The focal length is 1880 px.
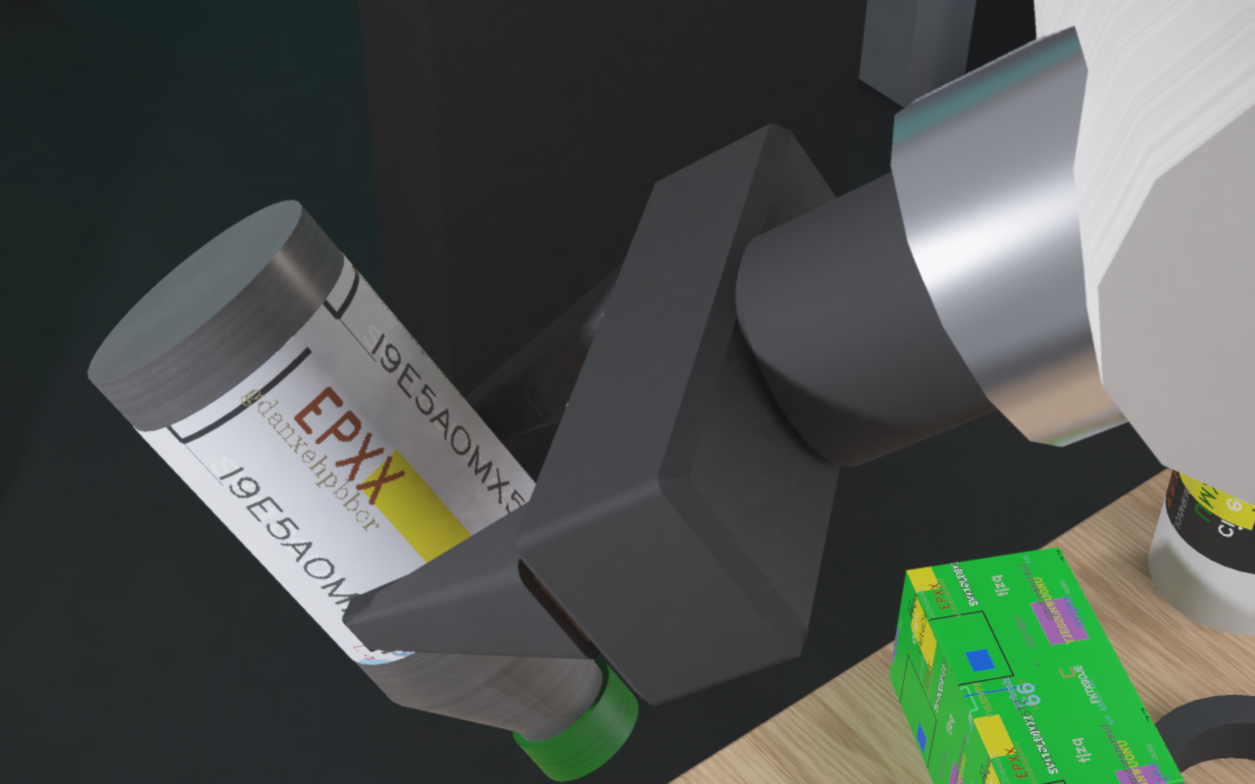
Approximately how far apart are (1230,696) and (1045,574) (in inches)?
3.87

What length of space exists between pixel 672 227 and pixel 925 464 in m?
1.87

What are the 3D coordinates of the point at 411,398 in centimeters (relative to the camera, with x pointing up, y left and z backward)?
(-0.1, 4.8, -42.1)

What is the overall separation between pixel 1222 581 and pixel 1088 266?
1.867 ft

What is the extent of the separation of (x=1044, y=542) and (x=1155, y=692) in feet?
4.46

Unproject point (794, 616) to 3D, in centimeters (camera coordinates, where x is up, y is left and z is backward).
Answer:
(-4.2, -3.1, -35.4)

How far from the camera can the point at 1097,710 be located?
73.6 centimetres

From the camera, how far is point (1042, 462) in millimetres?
2270

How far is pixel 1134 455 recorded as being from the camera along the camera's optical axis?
228.2 centimetres

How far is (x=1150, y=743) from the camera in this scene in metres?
0.72

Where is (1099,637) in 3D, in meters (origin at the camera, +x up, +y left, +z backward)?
(-0.100, -0.192, -0.765)

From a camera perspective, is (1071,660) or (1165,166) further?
(1071,660)

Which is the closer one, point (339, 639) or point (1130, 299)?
point (1130, 299)

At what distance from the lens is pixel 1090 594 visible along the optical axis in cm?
87.8

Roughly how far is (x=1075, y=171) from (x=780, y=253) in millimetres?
69

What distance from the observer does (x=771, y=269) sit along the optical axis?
1.232ft

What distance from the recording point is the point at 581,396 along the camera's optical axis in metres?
0.39

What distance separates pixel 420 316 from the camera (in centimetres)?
209.9

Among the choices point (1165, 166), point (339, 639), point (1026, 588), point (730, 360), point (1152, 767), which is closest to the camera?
point (1165, 166)

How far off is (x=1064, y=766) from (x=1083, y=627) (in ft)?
0.24

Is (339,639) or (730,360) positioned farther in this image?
(339,639)

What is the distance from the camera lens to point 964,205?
1.112ft

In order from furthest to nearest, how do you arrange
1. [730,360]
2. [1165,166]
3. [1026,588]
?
[1026,588], [730,360], [1165,166]
